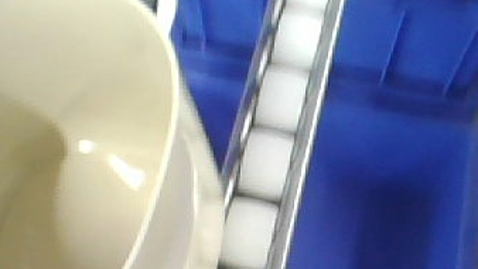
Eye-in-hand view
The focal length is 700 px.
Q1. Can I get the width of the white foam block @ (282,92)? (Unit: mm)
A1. about 21 millimetres

